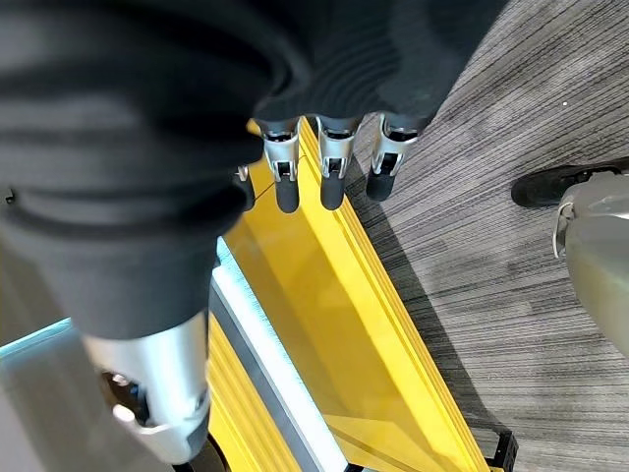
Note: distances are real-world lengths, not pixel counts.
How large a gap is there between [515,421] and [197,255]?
36.70 inches

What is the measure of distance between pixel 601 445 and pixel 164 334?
3.081 feet

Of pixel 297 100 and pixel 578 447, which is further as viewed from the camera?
pixel 578 447

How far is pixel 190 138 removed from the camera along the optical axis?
0.051 meters

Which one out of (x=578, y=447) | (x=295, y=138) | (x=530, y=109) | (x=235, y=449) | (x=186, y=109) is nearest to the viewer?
(x=186, y=109)

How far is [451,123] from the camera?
1.942 ft

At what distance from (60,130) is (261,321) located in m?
1.037

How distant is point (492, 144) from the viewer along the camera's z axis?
56.3 cm

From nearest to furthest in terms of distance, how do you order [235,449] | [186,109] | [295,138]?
[186,109] → [295,138] → [235,449]

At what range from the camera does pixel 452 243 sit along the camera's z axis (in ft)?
2.201

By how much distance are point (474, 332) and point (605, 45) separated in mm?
556

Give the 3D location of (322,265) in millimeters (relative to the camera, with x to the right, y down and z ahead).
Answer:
(50, 31, 662)

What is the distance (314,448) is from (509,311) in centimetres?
79.0

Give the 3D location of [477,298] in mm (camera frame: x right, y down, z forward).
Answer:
(386, 103, 682)

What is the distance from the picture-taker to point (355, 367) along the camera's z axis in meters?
0.719

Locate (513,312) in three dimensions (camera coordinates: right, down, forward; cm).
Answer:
(44.0, 12.5, 64.5)

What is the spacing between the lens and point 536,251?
58.3 centimetres

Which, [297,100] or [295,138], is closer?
[297,100]

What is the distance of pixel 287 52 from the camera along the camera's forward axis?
0.051m

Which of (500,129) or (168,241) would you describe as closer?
(168,241)

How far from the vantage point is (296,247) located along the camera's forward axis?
2.272 ft

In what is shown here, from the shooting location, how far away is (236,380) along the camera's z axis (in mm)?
367

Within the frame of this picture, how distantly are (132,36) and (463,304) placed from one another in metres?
0.784
